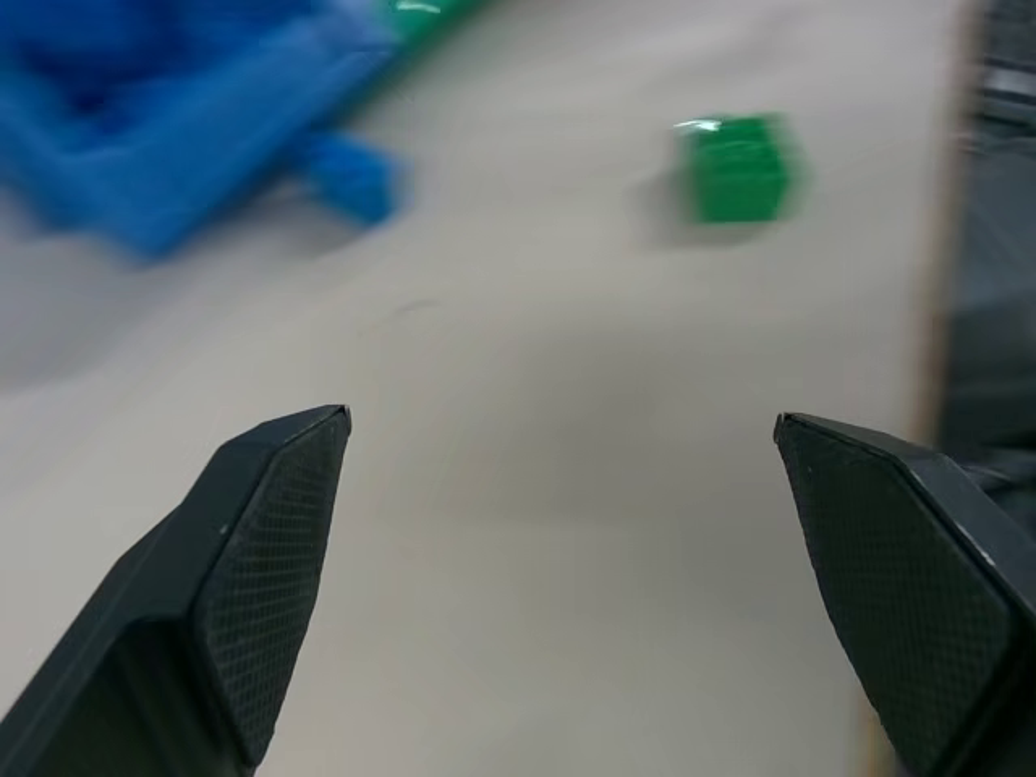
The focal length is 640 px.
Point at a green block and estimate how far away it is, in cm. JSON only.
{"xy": [735, 154], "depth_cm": 20.6}
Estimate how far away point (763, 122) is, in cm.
21.7
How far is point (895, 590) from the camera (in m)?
0.071
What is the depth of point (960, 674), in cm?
6.1
